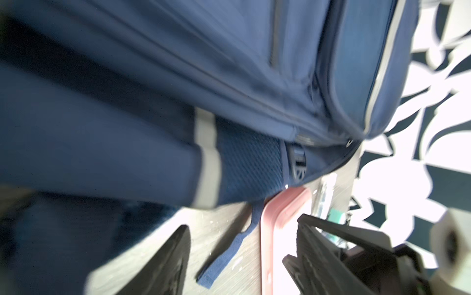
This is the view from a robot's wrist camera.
Relative to the end effector, the pink case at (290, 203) falls on the right.
The axial distance from the jaws to the pink case is 9.0 cm.
